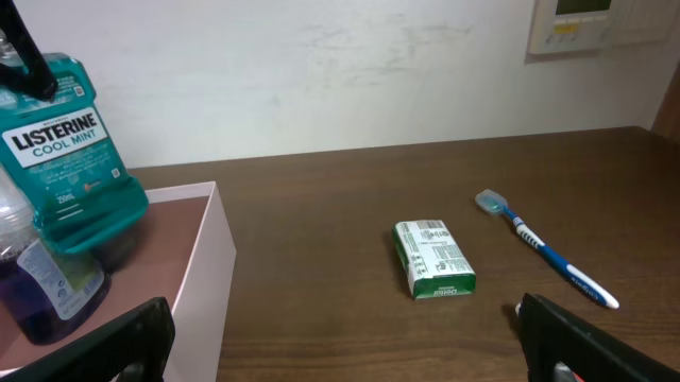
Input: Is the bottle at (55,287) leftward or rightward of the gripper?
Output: left
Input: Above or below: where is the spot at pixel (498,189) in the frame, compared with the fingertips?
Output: above
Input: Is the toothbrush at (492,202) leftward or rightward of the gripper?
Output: right
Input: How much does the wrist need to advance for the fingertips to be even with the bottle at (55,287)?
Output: 6.1 inches
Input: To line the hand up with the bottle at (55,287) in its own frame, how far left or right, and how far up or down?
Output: 9.4 inches left and 4.9 inches down
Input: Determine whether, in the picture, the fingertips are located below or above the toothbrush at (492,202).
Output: below
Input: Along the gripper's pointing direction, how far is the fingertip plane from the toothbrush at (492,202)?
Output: 12.1 inches
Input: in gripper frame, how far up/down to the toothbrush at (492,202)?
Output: 4.6 inches down
